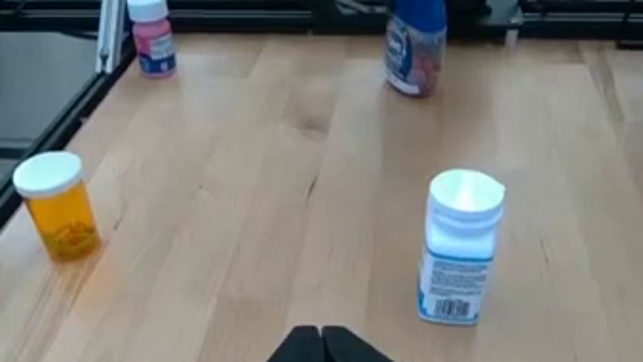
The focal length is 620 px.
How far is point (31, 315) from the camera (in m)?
0.41
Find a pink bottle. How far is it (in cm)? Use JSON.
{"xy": [147, 2], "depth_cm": 60.7}
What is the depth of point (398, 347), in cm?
36.3
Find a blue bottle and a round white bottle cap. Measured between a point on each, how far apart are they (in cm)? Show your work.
Blue bottle: pixel (419, 14), depth ≈ 54.1 cm
Round white bottle cap: pixel (46, 176), depth ≈ 40.6 cm
Offset in the image plane ≈ 32.5 cm
Depth offset = 54.1 − 40.6 = 13.5 cm
Distance = √(offset in the image plane² + depth offset²) = √(32.5² + 13.5²) = 35.2 cm
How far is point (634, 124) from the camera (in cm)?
52.0
